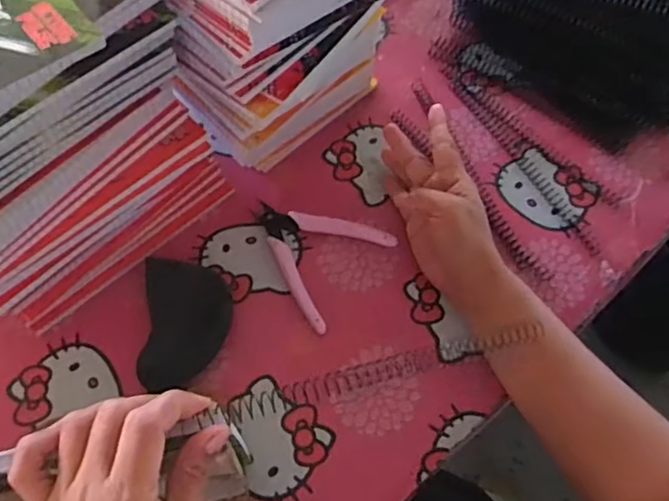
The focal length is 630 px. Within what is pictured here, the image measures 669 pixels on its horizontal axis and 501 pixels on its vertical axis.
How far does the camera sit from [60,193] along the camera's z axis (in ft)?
1.399

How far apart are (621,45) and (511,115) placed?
0.107 m

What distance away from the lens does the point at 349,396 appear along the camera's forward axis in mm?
469

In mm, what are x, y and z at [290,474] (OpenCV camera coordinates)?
(-31, 158, 442)

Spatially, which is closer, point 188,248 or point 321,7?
point 321,7

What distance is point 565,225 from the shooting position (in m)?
0.545

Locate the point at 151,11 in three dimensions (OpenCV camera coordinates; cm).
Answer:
(-11.7, -15.4, 40.0)

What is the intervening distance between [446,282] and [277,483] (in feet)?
0.628

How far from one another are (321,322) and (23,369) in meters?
0.229

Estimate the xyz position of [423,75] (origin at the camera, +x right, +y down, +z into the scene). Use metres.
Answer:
(0.086, -0.170, 0.613)

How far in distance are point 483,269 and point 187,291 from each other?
220mm

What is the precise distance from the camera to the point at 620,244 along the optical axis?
1.760 ft

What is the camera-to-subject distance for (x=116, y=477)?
27.2cm

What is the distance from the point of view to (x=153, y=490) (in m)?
0.277

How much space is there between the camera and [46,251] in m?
0.435

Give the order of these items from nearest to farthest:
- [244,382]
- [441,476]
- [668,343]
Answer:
1. [244,382]
2. [441,476]
3. [668,343]

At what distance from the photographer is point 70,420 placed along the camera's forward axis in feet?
0.957

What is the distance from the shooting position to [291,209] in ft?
1.755

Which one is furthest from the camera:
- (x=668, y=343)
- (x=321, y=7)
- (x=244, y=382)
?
(x=668, y=343)

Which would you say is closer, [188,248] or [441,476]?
[188,248]

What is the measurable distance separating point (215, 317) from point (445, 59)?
1.130 feet

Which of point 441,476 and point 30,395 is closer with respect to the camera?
point 30,395

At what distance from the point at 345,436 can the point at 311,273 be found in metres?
0.134
